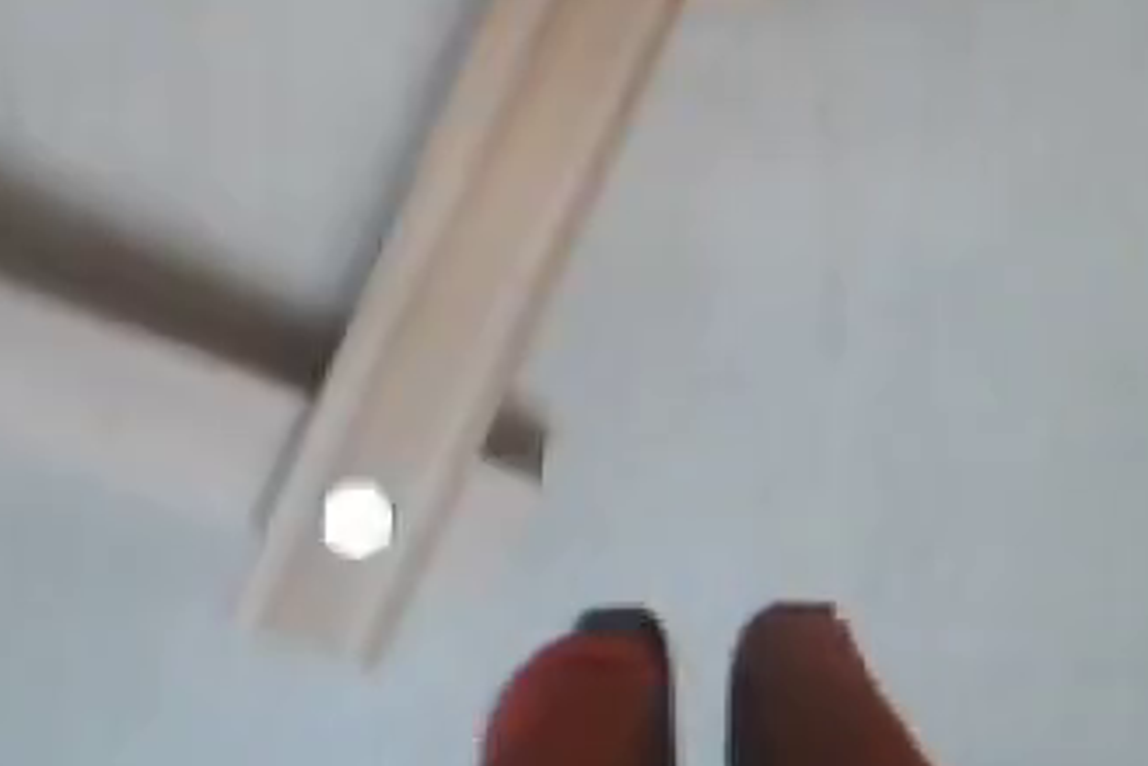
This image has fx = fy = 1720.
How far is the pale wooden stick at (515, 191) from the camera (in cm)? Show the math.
True size ≈ 1.7 cm
Opposite edges: (426, 153), (581, 219)
Size in the image = sqrt((581 - 426)^2 + (219 - 153)^2) = 168 px
Distance from the camera = focal length * true size / size in the image = 1720 * 1.7 / 168 = 17.4 cm
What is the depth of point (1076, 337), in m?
0.189
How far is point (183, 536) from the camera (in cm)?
19.2
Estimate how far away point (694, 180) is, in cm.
18.4
